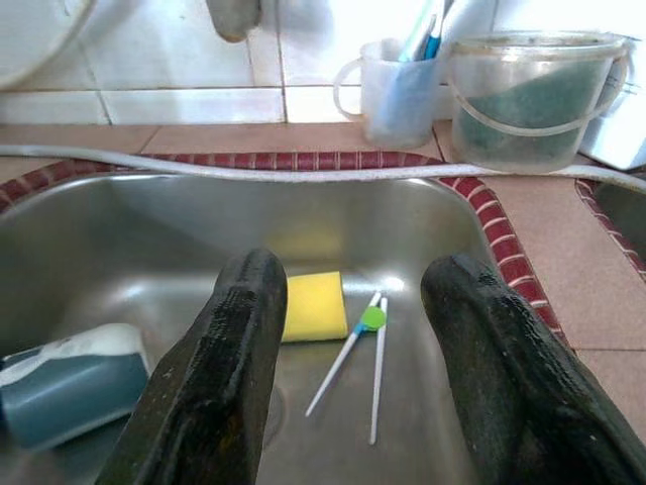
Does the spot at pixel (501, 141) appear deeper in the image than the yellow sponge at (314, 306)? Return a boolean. False
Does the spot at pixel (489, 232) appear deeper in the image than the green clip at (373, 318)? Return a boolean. False
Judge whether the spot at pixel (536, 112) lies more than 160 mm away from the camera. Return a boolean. True
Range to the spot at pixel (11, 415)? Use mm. 287 mm.
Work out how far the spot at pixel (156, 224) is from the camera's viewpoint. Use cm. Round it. 41 cm.
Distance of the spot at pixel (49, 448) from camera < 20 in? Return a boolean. True
